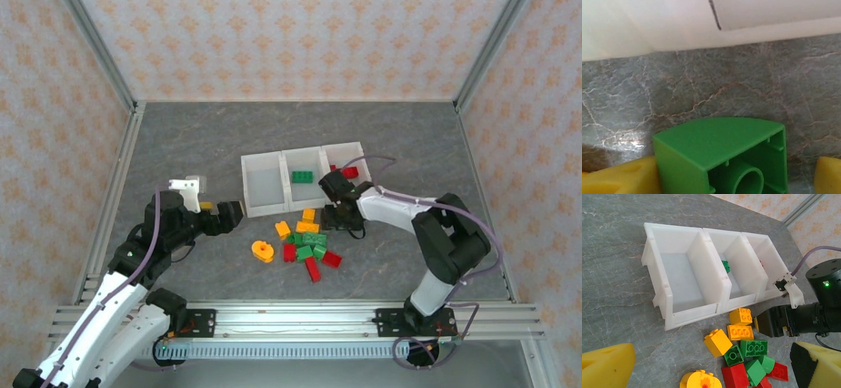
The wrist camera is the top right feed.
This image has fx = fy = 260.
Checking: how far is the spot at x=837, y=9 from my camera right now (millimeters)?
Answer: 73 mm
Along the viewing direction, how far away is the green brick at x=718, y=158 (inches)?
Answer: 2.8 in
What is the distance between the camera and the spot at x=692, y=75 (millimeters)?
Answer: 90 mm
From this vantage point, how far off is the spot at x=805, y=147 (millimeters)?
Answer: 90 mm
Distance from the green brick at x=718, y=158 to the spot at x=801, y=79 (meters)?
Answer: 0.038 m
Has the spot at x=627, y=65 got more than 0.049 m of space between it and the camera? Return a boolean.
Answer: true
